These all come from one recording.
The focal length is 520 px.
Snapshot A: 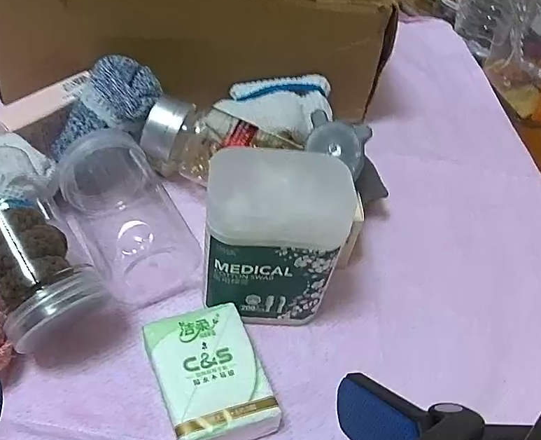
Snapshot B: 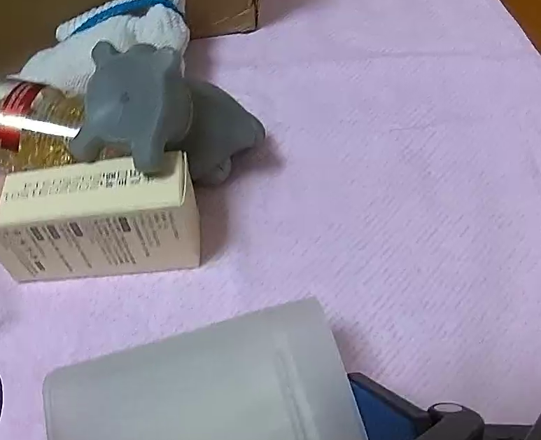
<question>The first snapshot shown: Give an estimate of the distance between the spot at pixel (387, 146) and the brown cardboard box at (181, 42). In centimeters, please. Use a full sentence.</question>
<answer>The estimated distance from the brown cardboard box at (181, 42) to the spot at pixel (387, 146) is 17.2 cm.</answer>
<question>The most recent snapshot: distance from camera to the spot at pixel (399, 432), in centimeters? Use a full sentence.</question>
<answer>The z-distance from the camera to the spot at pixel (399, 432) is 10.2 cm.</answer>
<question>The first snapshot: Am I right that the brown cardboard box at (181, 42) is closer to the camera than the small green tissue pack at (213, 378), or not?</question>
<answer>nope</answer>
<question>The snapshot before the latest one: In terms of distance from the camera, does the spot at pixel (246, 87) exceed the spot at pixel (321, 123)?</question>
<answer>yep</answer>
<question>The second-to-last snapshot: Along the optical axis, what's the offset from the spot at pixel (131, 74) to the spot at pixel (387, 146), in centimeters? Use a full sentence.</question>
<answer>Relative to the camera, the spot at pixel (387, 146) is deeper than the spot at pixel (131, 74) by 9.5 cm.</answer>
